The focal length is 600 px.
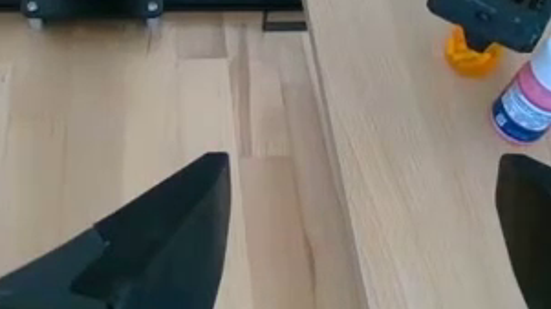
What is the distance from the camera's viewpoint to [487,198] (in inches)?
13.99

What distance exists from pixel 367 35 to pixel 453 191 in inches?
4.91

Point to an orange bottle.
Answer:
(465, 50)

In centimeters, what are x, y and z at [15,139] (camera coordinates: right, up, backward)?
(-21.3, 1.3, -49.6)

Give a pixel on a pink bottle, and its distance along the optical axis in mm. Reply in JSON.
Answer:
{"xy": [544, 85], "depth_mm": 334}

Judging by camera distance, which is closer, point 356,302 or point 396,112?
point 396,112

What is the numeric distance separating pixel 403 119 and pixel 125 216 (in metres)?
0.314

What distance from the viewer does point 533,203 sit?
0.090m

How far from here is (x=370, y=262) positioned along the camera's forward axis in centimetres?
32.6

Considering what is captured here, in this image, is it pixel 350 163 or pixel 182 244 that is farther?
pixel 350 163

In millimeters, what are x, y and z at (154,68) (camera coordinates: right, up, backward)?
(-111, 81, -547)

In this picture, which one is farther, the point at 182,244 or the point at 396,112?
the point at 396,112

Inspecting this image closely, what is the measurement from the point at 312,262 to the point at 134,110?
201mm

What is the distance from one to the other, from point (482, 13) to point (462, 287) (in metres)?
0.150

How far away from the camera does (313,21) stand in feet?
1.334

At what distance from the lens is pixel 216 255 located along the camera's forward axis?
0.102 metres

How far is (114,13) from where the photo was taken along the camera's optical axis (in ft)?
1.770

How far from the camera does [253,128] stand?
0.530 m

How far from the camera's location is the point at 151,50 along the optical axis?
1.825 ft
